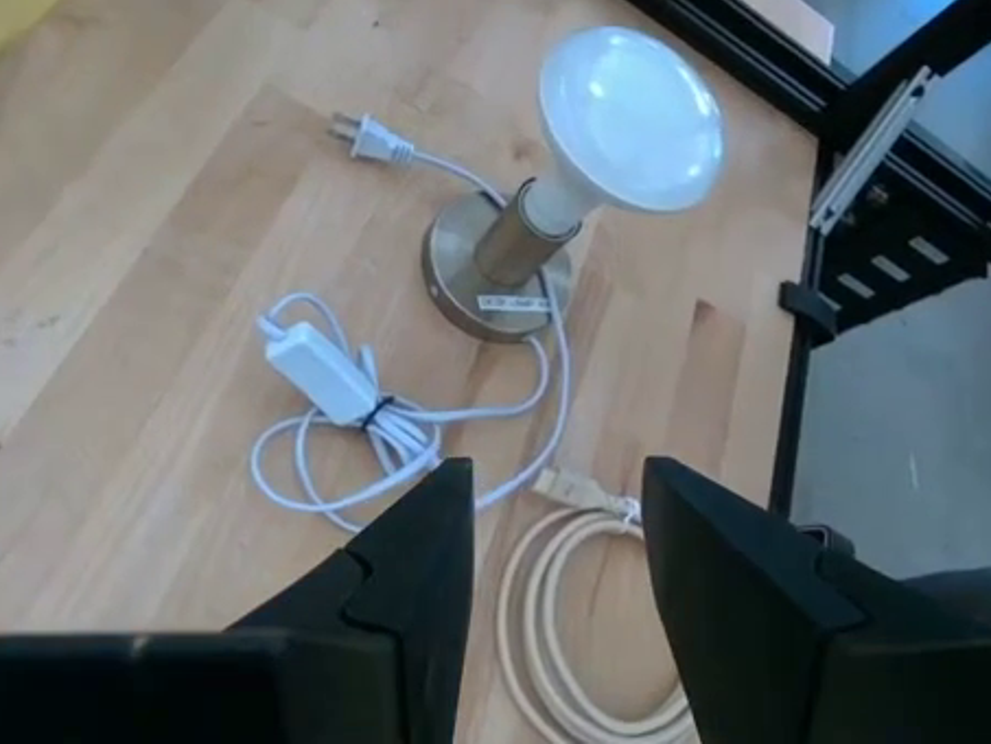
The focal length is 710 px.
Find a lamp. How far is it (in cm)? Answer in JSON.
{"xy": [631, 117], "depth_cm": 30.9}
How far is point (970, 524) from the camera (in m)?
1.828
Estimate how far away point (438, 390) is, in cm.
41.0
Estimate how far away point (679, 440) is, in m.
0.471
